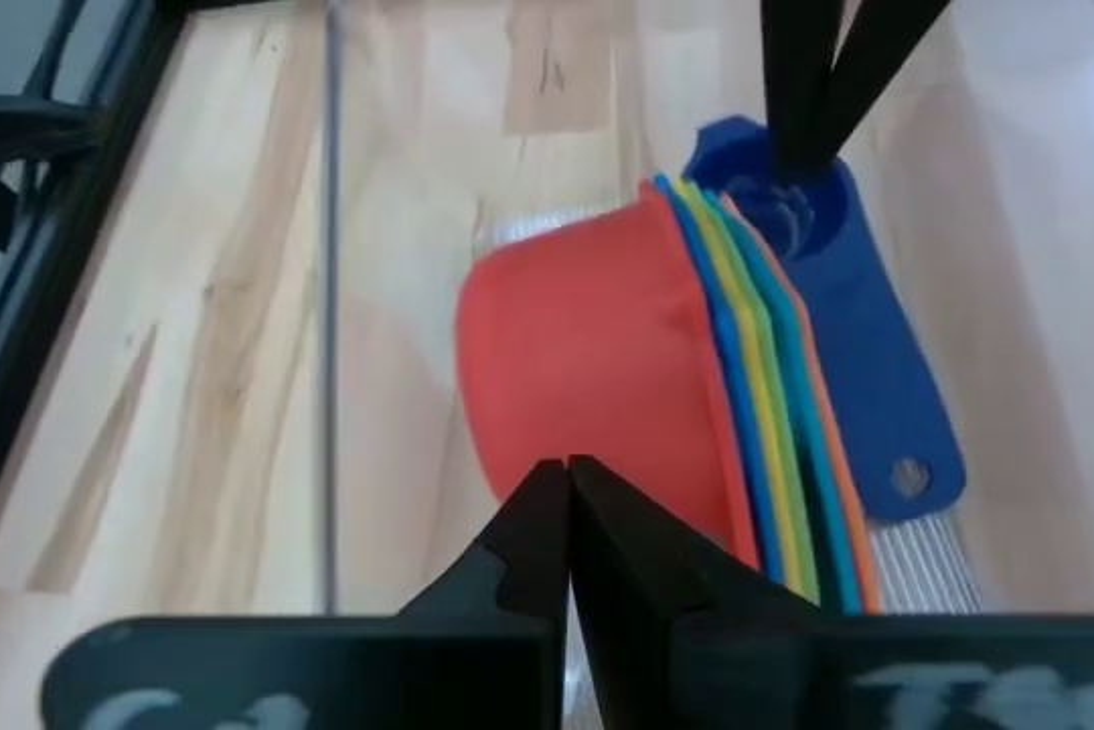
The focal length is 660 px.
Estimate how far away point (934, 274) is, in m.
0.208
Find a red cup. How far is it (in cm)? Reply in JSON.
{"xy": [588, 366], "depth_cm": 12.6}
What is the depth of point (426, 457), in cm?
21.6
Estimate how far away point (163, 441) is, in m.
0.237
